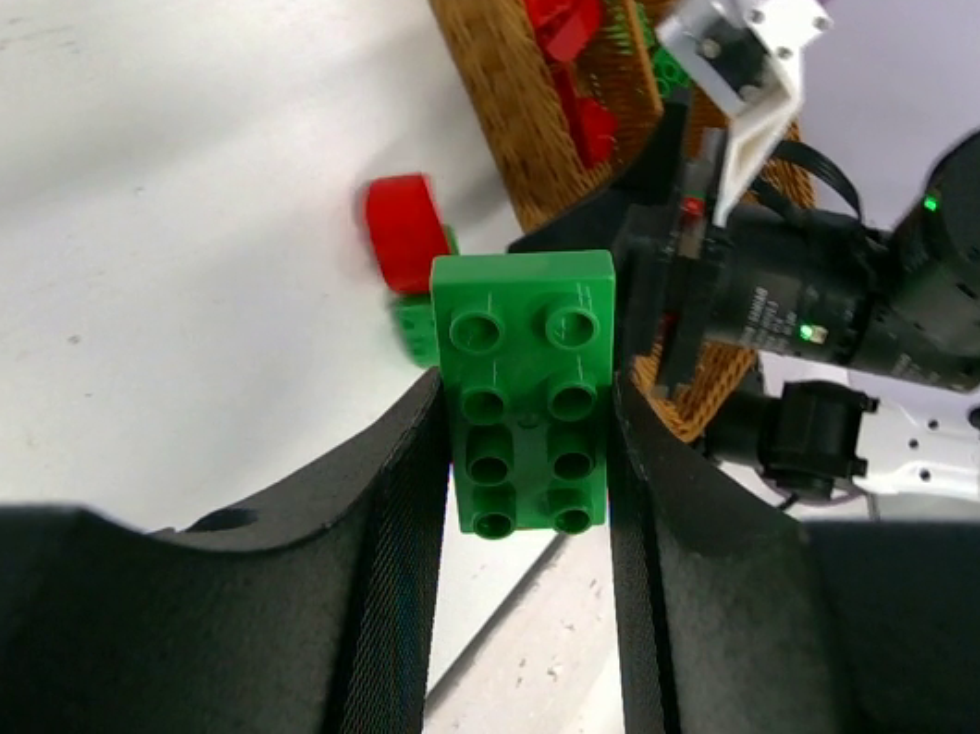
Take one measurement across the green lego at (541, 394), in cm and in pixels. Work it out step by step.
Physical span ≈ 2.9 cm
Edges: (449, 397), (609, 393)
Apparent span = √((609 − 449)² + (397 − 393)²) = 160 px
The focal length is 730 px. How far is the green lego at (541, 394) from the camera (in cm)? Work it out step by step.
Distance = focal length × physical span / apparent span = 730 × 2.9 / 160 = 13.2 cm
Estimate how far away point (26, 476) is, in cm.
26.8
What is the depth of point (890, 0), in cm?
62.6
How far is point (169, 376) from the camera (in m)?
0.305
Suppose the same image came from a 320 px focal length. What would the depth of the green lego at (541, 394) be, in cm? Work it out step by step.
Distance = focal length × physical span / apparent span = 320 × 2.9 / 160 = 5.8 cm
